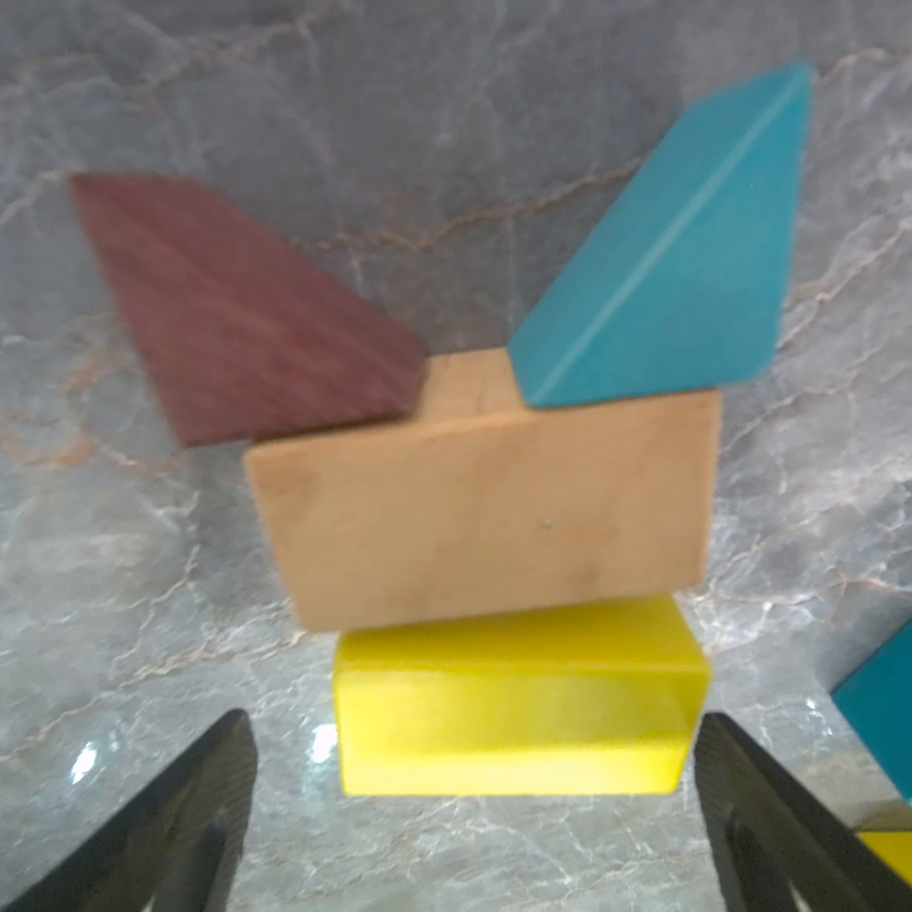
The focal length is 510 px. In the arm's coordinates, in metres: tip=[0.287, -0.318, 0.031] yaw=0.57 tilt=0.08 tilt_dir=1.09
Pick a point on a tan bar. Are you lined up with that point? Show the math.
Tan bar: at (482, 505)
Spot straight below the gripper: (461, 655)
Offset right in the image ≈ 0.001 m
Offset up in the image ≈ 0.054 m
Image right, in the arm's axes = (cos(yaw), sin(yaw)) = (cos(0.57), sin(0.57)) = (0.842, 0.540)
Image up, in the arm's axes = (-sin(yaw), cos(yaw)) = (-0.540, 0.842)
Move = offset right · image right + offset up · image up = 0.001 · (0.842, 0.540) + 0.054 · (-0.540, 0.842) = (-0.028, 0.046) m
Goal = tip + move = (0.287, -0.318) + (-0.028, 0.046) = (0.259, -0.272) m
Length of the move = √((-0.028)² + 0.046²) = 0.054 m
Lined up (within 0.02 m)? 0.054 ≥ 0.02, so no
